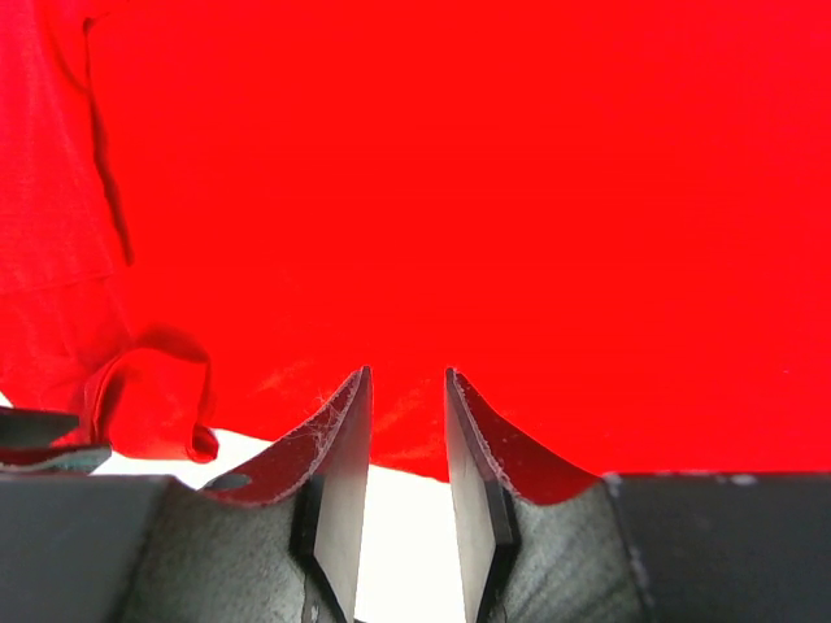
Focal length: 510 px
Q1. What's the along-axis gap between the gripper tips and the red cloth @ (564, 201)? Use meters. Round it. Digits only.
A1. 0.08

Q2. Could you work out how far sideways the hand needs to shift to line up with the red cloth @ (564, 201)? Use meters. Round it.
A2. 0.06 right

